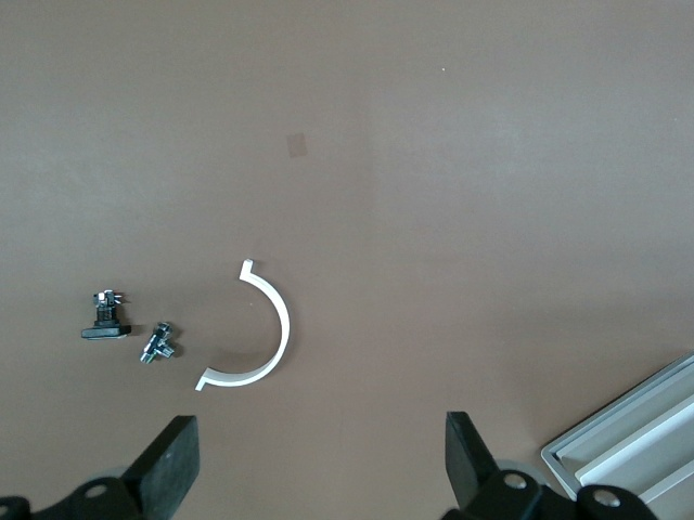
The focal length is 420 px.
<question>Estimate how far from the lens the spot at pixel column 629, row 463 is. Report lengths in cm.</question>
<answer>The camera is 52.5 cm from the spot at pixel column 629, row 463.</answer>
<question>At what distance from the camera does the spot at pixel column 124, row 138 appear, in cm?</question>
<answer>The depth is 54.2 cm.</answer>
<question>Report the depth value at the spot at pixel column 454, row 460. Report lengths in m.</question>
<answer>Depth: 0.137 m.</answer>
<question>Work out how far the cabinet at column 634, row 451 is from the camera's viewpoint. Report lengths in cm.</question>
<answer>Depth: 52.3 cm.</answer>
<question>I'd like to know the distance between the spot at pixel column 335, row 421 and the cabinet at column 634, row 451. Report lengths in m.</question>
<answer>Around 0.388 m, point to point.</answer>
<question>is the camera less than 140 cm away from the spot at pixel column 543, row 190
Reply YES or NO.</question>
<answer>YES</answer>
